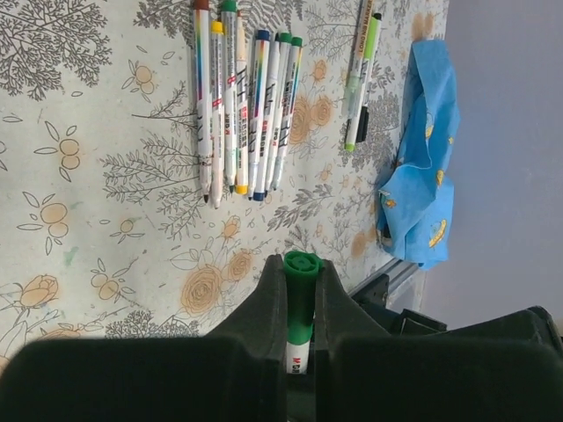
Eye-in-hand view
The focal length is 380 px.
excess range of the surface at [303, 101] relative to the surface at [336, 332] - 277 mm.
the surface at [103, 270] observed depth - 241 mm.
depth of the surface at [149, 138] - 245 mm.
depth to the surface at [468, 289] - 716 mm.
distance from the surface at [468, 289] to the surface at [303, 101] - 566 mm.
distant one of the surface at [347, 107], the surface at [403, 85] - The surface at [403, 85].
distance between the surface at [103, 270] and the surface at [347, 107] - 286 mm.
